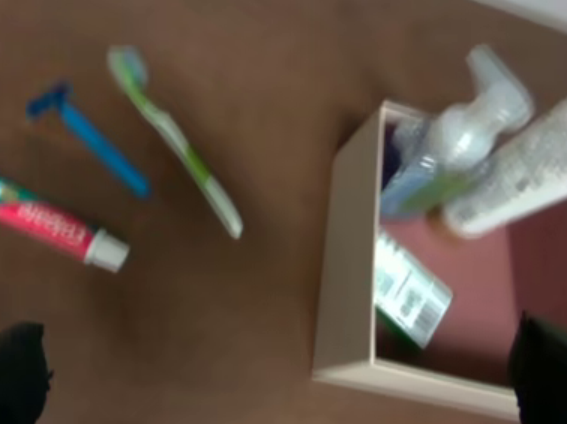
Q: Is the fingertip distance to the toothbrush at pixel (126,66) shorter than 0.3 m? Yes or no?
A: no
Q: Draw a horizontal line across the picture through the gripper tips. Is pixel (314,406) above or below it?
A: below
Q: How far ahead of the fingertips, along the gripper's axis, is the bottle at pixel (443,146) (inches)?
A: 9.4 in
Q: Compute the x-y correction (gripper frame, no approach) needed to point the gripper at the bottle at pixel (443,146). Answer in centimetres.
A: right by 12.0 cm, then down by 5.9 cm
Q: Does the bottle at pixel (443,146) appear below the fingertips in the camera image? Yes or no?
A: no
